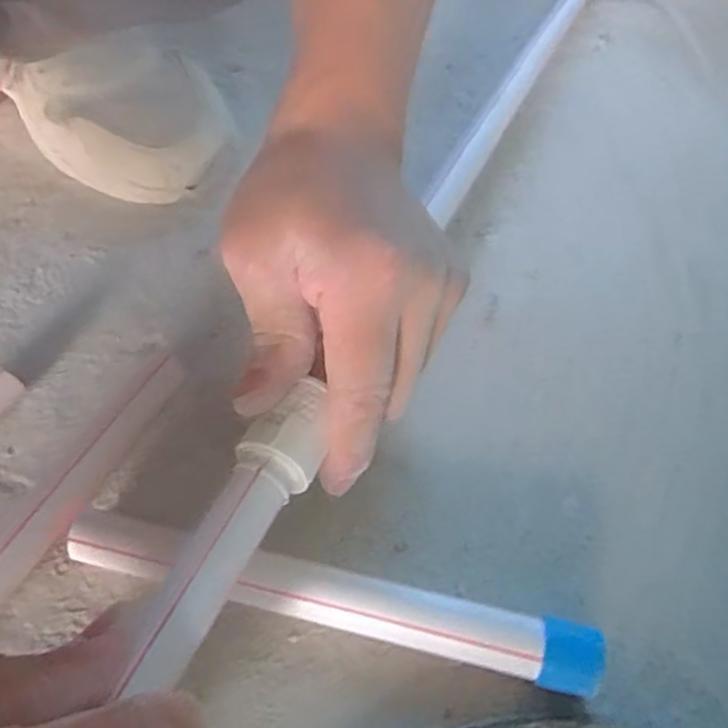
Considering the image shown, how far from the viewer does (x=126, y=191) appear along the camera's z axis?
1.356 feet

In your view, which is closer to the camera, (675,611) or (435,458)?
(675,611)

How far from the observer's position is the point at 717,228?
41.3 cm

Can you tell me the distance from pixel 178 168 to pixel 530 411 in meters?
0.246

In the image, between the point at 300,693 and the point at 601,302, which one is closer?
the point at 300,693

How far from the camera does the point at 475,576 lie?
0.265 metres

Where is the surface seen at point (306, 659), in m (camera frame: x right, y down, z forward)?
(-0.021, 0.107, 0.244)

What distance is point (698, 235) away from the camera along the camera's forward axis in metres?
0.410

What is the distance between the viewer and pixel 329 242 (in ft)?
0.739

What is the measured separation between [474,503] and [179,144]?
0.270m

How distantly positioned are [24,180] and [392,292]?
1.035 ft

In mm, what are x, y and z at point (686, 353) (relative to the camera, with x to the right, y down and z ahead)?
(166, -5, 345)

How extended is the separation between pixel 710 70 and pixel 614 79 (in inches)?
3.54

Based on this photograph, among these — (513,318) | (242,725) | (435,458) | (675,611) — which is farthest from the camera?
(513,318)

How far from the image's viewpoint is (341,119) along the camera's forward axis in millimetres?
260

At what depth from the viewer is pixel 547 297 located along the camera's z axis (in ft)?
1.204

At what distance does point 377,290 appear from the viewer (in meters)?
0.223

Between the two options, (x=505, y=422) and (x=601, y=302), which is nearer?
(x=505, y=422)

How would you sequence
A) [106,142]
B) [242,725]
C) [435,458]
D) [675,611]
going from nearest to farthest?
[242,725] → [675,611] → [435,458] → [106,142]

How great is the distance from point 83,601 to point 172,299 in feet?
0.536

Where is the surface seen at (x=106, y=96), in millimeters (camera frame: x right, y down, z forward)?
(-151, -156, 394)

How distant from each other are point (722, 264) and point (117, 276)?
0.344 meters

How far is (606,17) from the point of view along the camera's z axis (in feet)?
1.972
